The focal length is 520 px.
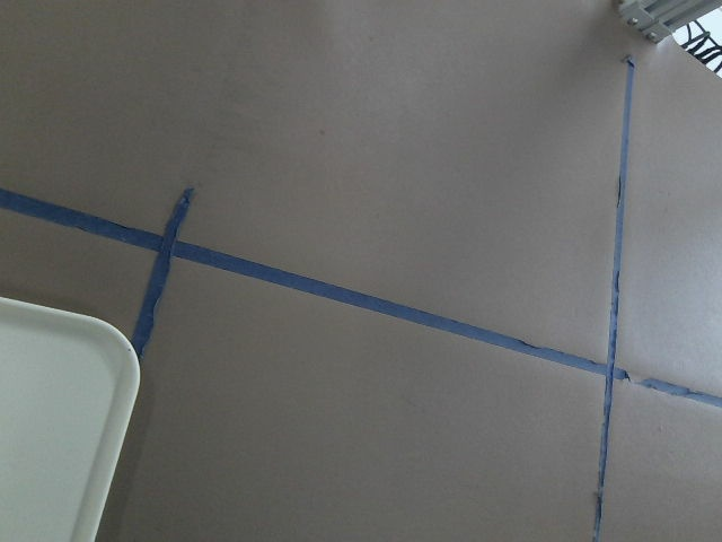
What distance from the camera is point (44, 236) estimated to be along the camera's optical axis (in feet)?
0.930

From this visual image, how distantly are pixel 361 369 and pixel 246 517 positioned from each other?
11.6 cm

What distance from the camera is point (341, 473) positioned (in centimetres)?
34.7

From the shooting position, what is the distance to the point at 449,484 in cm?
38.6

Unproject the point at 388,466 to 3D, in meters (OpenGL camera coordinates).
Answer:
(0.019, -0.134, -0.364)

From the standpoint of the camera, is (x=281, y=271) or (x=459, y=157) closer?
(x=281, y=271)

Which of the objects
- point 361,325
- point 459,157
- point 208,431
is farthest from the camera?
point 459,157

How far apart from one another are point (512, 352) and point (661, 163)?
0.302 m

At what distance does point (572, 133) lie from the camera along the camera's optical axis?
0.501 metres

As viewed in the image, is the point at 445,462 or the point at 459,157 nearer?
the point at 445,462

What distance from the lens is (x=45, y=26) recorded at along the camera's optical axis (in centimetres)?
29.7

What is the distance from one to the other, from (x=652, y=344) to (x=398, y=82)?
0.357 metres

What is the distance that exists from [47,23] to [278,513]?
0.319 metres

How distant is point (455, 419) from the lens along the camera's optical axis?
1.298ft

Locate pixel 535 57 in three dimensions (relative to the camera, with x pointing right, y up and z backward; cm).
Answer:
(16.2, 20.2, -48.9)

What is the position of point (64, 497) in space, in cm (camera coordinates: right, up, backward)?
(-15.3, -11.5, -26.9)

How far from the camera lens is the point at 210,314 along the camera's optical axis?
32.0cm

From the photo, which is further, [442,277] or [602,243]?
[602,243]

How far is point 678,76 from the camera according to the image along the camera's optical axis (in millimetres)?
602

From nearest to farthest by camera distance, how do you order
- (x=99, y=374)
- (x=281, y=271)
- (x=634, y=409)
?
(x=99, y=374), (x=281, y=271), (x=634, y=409)

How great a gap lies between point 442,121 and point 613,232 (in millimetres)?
215

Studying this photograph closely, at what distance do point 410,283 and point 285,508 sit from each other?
0.174 meters

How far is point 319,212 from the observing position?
1.193 ft
